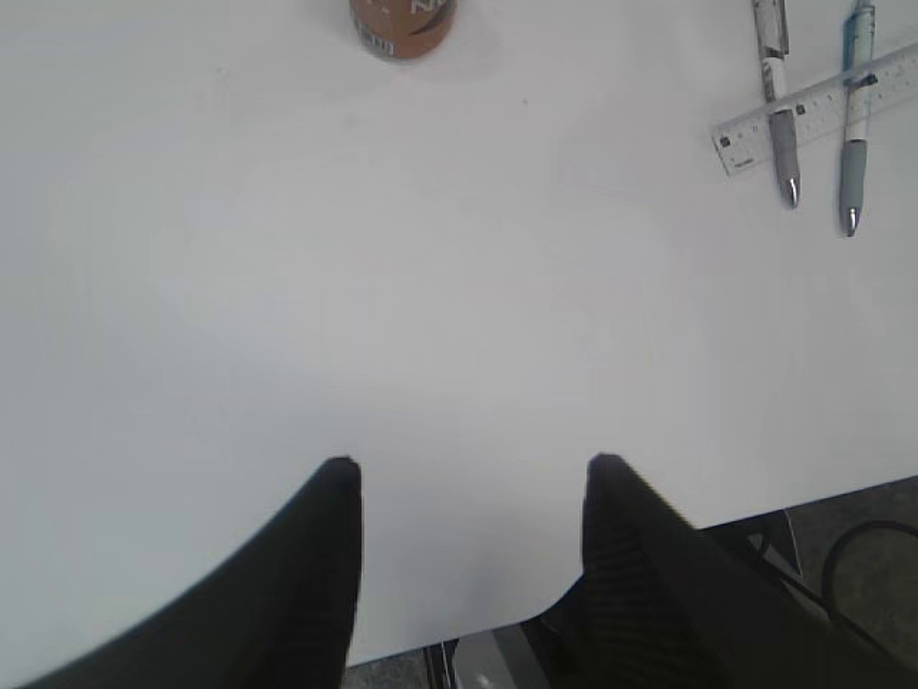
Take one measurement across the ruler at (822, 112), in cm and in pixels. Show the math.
True size ~ 2.9 cm
Endpoints: (812, 87), (831, 132)
Size in pixels = sqrt((831 - 812)**2 + (132 - 87)**2) = 49 px
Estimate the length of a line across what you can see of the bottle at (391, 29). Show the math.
True size ~ 4.8 cm
Endpoints: (357, 29), (448, 29)
Size in pixels = 448 - 357 = 91 px
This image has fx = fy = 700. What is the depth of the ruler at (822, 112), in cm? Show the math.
Distance = focal length * true size / size in pixels = 700 * 2.9 / 49 = 41.4 cm
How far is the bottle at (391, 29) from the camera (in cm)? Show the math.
Distance = focal length * true size / size in pixels = 700 * 4.8 / 91 = 36.9 cm
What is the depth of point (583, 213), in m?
0.401
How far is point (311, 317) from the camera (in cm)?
38.2
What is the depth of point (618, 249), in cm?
40.2
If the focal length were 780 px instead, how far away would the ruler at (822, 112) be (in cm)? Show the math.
Distance = focal length * true size / size in pixels = 780 * 2.9 / 49 = 46.2 cm
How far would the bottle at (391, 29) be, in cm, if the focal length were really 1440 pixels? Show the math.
Distance = focal length * true size / size in pixels = 1440 * 4.8 / 91 = 76.0 cm
